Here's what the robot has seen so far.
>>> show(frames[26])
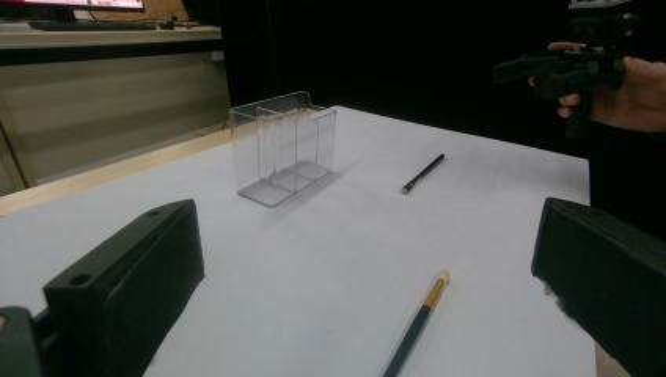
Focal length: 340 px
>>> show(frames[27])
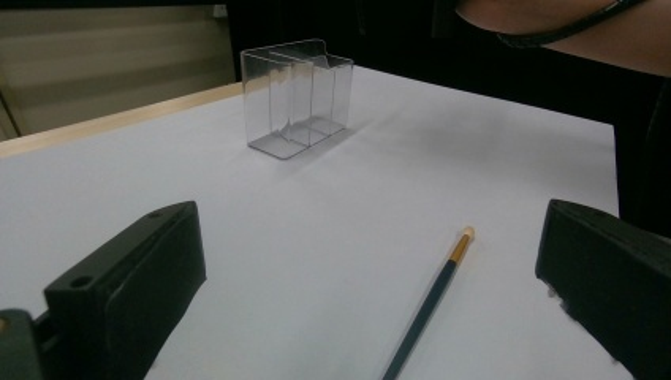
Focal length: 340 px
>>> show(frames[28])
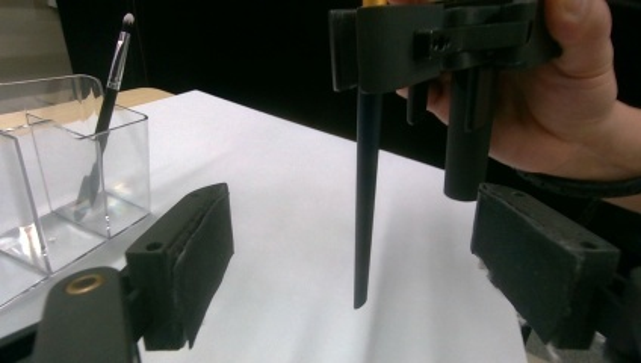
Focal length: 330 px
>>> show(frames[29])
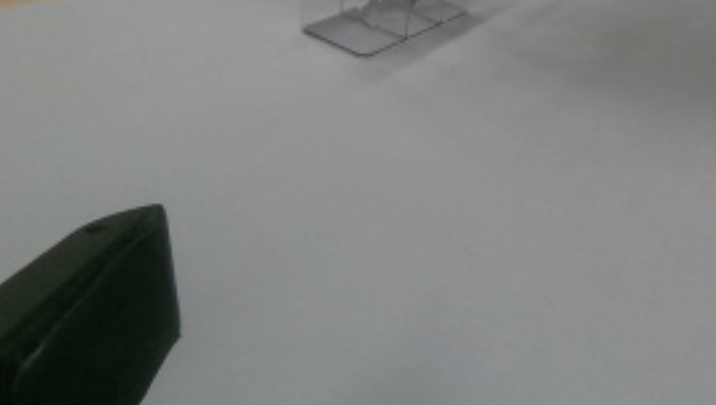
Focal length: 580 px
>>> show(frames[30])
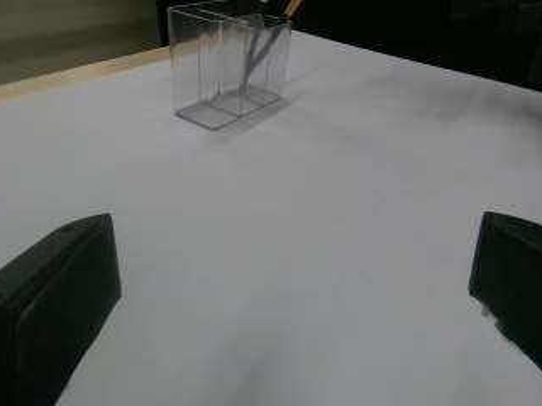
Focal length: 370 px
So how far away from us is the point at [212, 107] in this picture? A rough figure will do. 36cm.
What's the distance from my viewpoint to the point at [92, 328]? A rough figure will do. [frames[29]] 7cm.
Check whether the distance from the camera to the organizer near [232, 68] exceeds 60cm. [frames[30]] Nope.
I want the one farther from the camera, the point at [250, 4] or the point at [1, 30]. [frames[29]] The point at [250, 4].
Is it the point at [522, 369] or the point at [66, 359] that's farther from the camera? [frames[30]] The point at [522, 369].
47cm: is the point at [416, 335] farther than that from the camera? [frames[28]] Nope.
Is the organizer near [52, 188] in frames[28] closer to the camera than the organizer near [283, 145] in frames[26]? Yep.
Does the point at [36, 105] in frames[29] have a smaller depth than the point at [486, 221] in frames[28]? Nope.
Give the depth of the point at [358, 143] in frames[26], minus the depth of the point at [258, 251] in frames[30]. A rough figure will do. 33cm.
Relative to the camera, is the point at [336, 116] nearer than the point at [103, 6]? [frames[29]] Yep.
